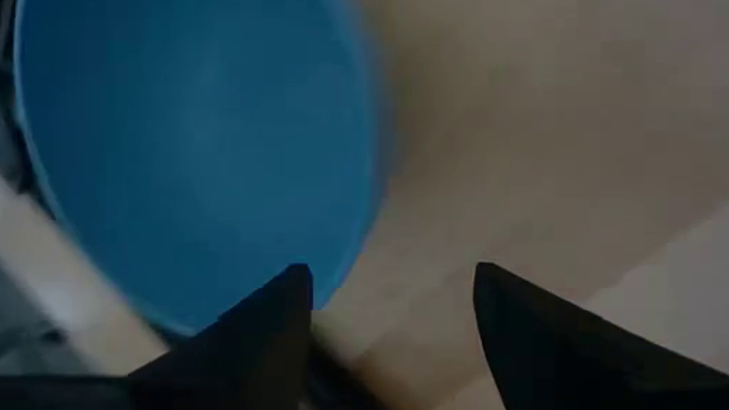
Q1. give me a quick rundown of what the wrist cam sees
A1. A blue bowl sits on the left of a light tan, wood-like surface, with two dark gripper fingers coming in from the bottom. The image is dim and blurry, and there's some unclear dark and grey stuff past the surface edge on the left.

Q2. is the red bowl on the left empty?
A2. The bowl on the left is blue, not red, and it looks empty.

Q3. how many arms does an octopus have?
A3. An octopus has eight arms.

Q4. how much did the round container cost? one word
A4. Unknown

Q5. Please tell me whether the spot at pixel 600,93 or the spot at pixel 114,369 is farther from the camera.
A5. the spot at pixel 114,369

Q6. Which object, the spot at pixel 89,77 or the blue bowl at 184,134, has more distance to the camera?
A6. the blue bowl at 184,134

Q7. Tell me the distance from the camera to the spot at pixel 86,218.
A7. 185 millimeters

